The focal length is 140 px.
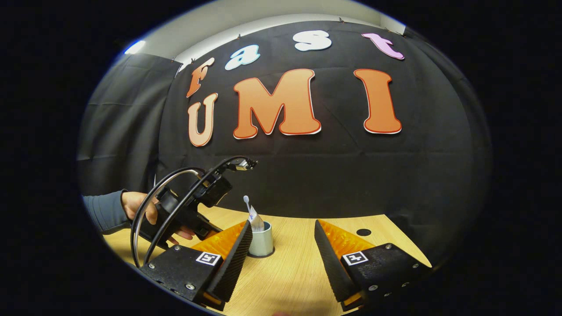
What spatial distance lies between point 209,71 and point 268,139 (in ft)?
2.30

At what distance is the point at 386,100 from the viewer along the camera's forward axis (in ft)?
1.13

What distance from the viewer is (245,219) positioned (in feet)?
1.72

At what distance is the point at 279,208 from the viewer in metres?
0.54

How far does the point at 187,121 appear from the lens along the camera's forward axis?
0.71 meters

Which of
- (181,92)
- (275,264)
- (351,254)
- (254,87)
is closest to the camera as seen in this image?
(351,254)

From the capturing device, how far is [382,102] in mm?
351

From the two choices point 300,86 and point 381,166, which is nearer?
point 381,166

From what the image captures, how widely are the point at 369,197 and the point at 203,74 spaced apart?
46.17 inches

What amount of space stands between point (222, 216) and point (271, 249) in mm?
352

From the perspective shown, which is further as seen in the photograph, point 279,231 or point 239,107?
point 239,107

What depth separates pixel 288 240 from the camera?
1.156ft

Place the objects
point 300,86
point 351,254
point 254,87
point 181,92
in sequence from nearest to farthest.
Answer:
point 351,254
point 300,86
point 254,87
point 181,92

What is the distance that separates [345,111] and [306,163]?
0.808 feet

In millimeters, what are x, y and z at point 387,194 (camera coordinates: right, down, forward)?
(375, 131, 388)

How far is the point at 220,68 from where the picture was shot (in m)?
0.59

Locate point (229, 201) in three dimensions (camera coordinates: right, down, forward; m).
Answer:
(-0.258, 0.220, 0.629)

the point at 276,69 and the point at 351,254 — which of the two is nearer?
the point at 351,254

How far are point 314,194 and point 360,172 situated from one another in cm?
18.7

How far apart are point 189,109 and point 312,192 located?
90.1 centimetres

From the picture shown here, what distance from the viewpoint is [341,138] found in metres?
0.43

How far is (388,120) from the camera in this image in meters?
0.35

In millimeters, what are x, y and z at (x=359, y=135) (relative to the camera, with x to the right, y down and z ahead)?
(256, -99, 405)
